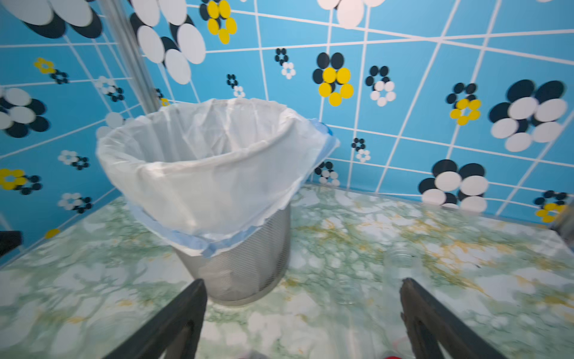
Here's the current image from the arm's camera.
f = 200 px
Q1. Relative to my gripper, is the white bag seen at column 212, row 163 on the left or the right? Answer in JSON.
A1. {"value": "left"}

Q2. Could you estimate how far the white bag is from the camera, in meters? Answer in JSON.
A2. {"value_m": 0.186}

Q3. What's the end-effector-frame vertical offset between the gripper's line and the white bag, in meters? Answer in JSON. Positive means down.
A3. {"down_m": -0.014}

